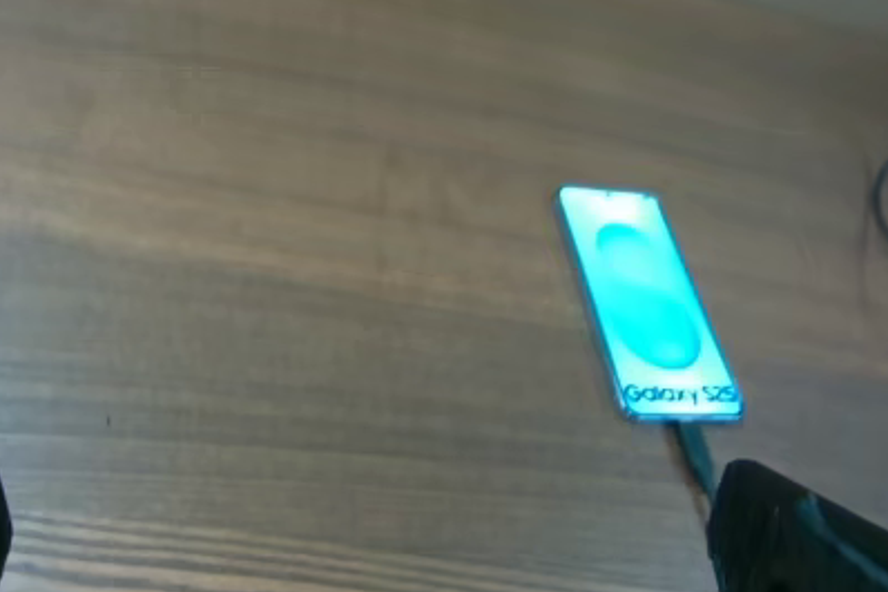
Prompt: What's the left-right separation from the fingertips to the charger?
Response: 15.5 centimetres right.

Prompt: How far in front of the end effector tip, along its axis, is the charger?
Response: 19.2 centimetres.

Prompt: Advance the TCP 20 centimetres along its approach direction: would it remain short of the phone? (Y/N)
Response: Y.

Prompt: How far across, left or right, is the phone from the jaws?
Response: 15.2 centimetres right.

